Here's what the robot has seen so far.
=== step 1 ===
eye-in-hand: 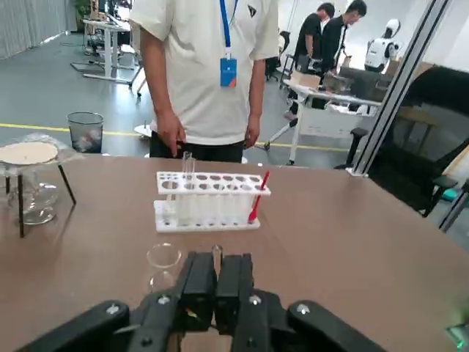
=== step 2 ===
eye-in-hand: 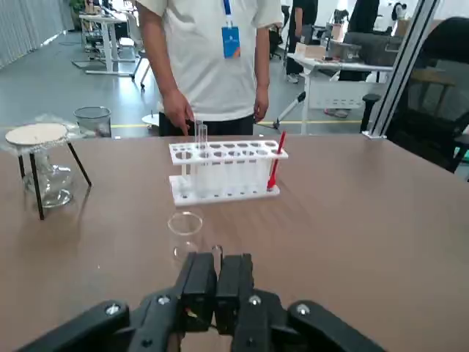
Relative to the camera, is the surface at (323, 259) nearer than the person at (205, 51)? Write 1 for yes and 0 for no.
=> 1
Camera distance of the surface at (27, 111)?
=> ~2.73 m
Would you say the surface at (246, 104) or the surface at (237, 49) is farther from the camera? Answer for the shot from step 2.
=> the surface at (246, 104)
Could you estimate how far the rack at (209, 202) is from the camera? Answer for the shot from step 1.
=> ~0.56 m
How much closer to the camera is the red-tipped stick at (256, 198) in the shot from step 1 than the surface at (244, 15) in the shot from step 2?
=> 0.26 m
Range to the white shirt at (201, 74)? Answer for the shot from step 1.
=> ~0.89 m
